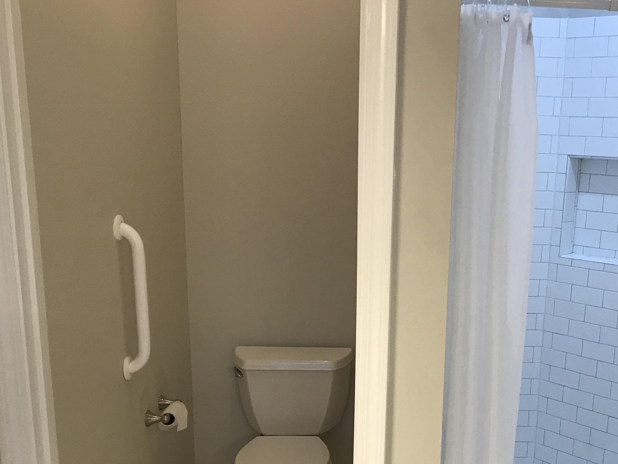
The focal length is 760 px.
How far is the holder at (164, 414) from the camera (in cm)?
279.1
